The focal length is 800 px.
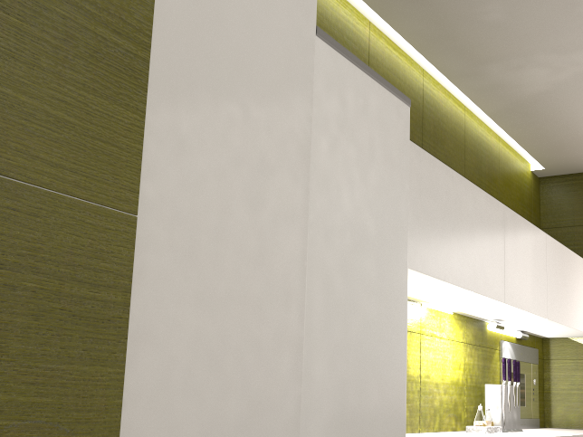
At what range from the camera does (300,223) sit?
1.79m

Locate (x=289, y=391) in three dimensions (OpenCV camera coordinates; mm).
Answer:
(-5, 366, 1692)

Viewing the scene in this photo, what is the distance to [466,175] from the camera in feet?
13.2

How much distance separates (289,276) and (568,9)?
6.07 feet

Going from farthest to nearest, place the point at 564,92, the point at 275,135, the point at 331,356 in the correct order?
the point at 564,92
the point at 331,356
the point at 275,135

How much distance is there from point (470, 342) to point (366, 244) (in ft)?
6.61

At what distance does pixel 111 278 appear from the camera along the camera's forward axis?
1.30m

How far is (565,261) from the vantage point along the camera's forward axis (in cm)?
422

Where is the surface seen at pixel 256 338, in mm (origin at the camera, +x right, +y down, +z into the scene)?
(-70, 242, 1613)

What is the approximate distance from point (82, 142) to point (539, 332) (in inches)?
149

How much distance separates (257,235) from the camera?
5.40 ft

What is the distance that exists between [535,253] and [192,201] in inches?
105

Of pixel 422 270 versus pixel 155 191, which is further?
pixel 422 270

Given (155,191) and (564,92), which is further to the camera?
(564,92)

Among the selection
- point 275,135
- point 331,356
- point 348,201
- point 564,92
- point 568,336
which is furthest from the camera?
point 568,336

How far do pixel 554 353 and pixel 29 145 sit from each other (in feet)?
14.0

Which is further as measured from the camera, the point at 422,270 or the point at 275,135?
the point at 422,270

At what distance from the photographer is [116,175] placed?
1327 mm

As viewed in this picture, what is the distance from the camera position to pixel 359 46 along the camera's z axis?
10.3ft

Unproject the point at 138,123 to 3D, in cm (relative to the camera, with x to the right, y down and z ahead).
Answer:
(-26, -16, 138)

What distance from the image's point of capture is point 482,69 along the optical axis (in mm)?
3532

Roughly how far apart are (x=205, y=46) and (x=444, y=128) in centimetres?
242

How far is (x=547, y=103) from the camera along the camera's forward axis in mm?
3885
